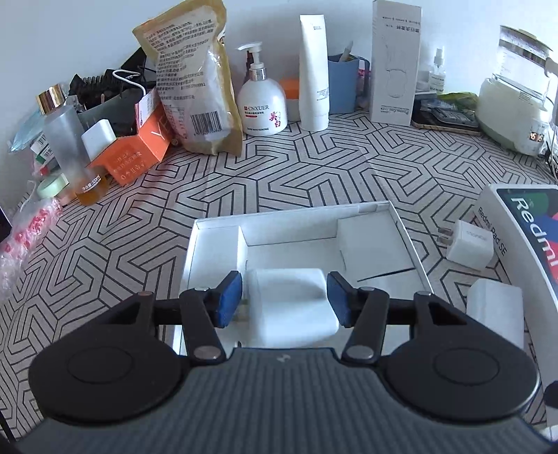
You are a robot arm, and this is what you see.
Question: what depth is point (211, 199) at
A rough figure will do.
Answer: 286 millimetres

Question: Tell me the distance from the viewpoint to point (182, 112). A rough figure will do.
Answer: 306 millimetres

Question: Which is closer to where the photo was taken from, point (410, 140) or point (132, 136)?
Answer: point (132, 136)

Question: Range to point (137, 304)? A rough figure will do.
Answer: 82 millimetres

